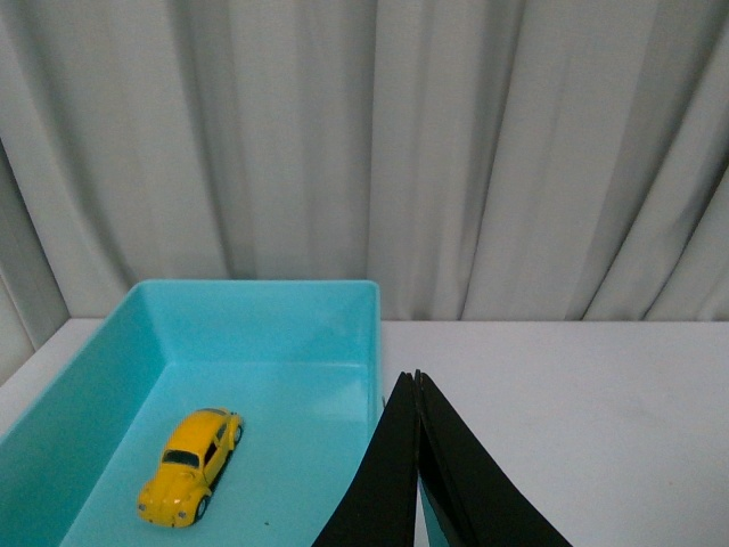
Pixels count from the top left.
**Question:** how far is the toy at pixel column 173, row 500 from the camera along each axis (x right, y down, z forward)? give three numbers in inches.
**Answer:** (-5.4, 6.2, 12.7)

